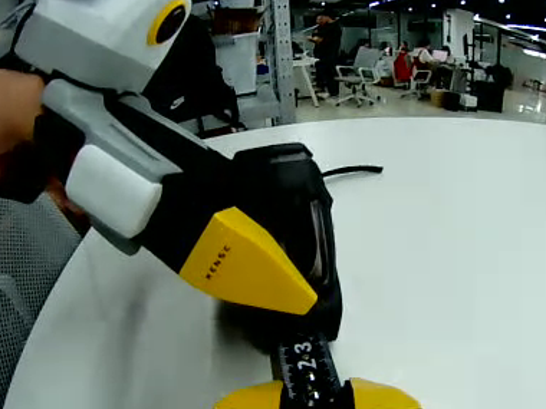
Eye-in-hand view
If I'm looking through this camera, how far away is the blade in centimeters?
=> 11.4cm
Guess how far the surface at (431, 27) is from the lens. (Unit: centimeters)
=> 469.0cm
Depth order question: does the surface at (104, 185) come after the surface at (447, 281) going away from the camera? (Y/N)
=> N
